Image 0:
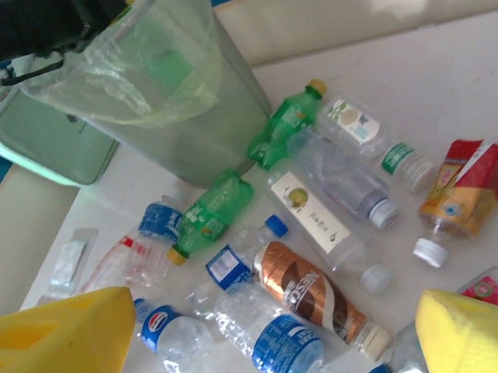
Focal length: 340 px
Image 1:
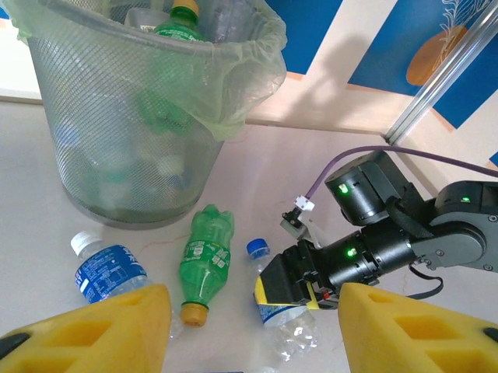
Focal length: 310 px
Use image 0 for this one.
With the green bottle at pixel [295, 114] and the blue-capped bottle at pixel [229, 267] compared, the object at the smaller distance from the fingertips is the blue-capped bottle.
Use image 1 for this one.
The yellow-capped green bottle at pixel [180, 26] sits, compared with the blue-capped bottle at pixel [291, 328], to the left in the photo.
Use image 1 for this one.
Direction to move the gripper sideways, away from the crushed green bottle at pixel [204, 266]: right.
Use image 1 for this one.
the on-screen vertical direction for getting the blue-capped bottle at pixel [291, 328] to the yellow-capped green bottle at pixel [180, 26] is up
